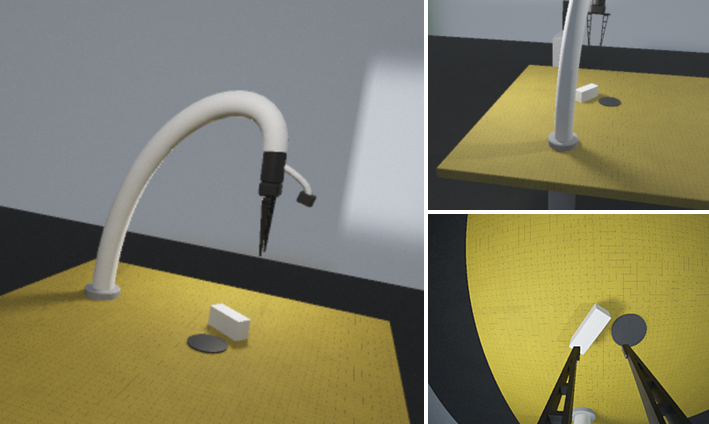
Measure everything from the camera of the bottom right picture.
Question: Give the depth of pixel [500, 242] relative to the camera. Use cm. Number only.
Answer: 30.5

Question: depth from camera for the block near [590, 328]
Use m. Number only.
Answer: 0.292

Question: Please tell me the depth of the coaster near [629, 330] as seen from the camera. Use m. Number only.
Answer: 0.324

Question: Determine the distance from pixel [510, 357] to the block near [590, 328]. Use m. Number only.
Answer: 0.266

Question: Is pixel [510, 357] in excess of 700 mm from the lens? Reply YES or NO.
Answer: NO.

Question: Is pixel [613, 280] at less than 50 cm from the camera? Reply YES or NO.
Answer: YES.

